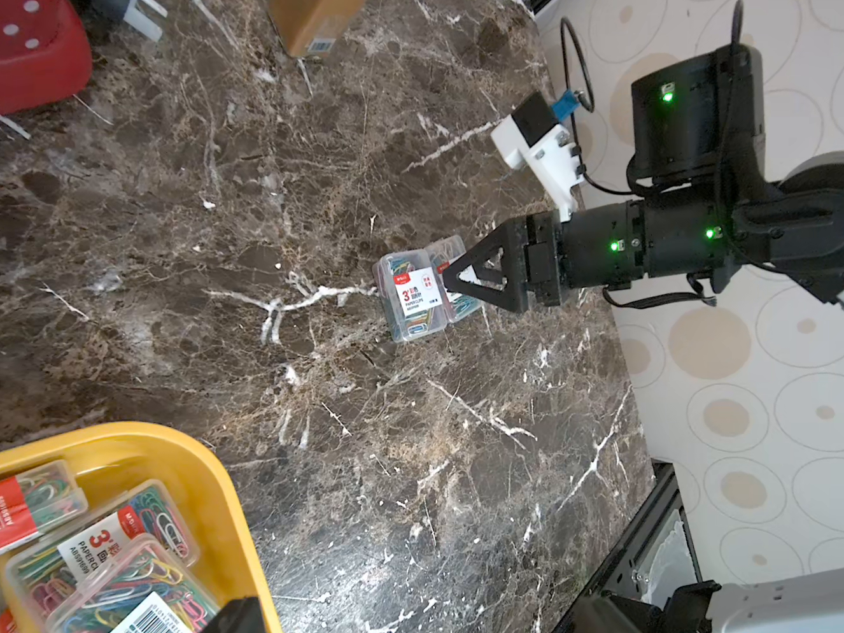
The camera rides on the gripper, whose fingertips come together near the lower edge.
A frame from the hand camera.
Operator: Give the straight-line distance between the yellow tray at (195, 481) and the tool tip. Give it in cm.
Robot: Something like 17.8 centimetres.
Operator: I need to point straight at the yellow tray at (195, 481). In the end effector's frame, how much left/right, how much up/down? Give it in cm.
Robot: It's 11.8 centimetres left and 6.2 centimetres down.
